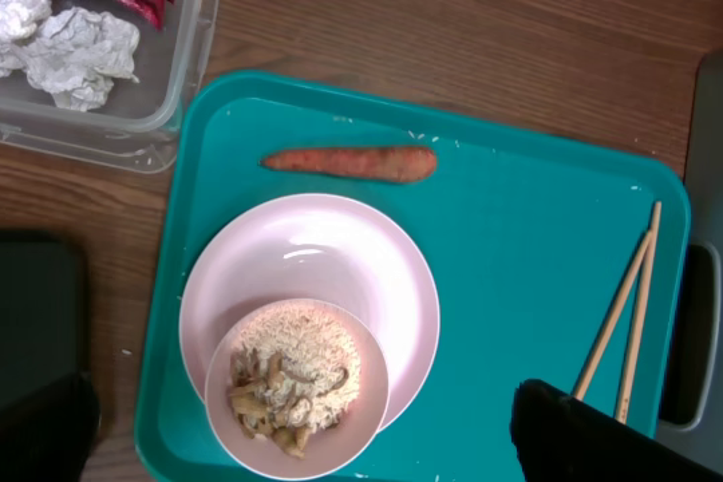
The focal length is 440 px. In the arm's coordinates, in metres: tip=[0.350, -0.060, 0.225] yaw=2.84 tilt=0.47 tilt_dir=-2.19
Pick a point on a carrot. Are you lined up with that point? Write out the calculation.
Carrot: at (395, 165)
Spot straight below the gripper: (256, 284)
Offset right in the picture ≈ 0.094 m
Offset up in the picture ≈ 0.087 m
Picture right, in the arm's axes = (cos(yaw), sin(yaw)) = (cos(2.84), sin(2.84)) = (-0.955, 0.297)
Picture up, in the arm's axes = (-sin(yaw), cos(yaw)) = (-0.297, -0.955)
Move = offset right * picture right + offset up * picture up = 0.094 * (-0.955, 0.297) + 0.087 * (-0.297, -0.955) = (-0.116, -0.055) m
New position = tip + move = (0.350, -0.060) + (-0.116, -0.055) = (0.234, -0.115) m
Length of the move = sqrt((-0.116)^2 + (-0.055)^2) = 0.128 m
Lined up (within 0.02 m)? 0.128 >= 0.02, so no
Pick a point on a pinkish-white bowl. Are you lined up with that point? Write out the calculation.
Pinkish-white bowl: at (336, 446)
Spot straight below the gripper: (256, 284)
Offset right in the picture ≈ 0.056 m
Offset up in the picture ≈ -0.109 m
Picture right, in the arm's axes = (cos(yaw), sin(yaw)) = (cos(2.84), sin(2.84)) = (-0.955, 0.297)
Picture up, in the arm's axes = (-sin(yaw), cos(yaw)) = (-0.297, -0.955)
Move = offset right * picture right + offset up * picture up = 0.056 * (-0.955, 0.297) + (-0.109) * (-0.297, -0.955) = (-0.021, 0.121) m
New position = tip + move = (0.350, -0.060) + (-0.021, 0.121) = (0.329, 0.061) m
Length of the move = sqrt((-0.021)^2 + 0.121^2) = 0.123 m
Lined up (within 0.02 m)? 0.123 >= 0.02, so no
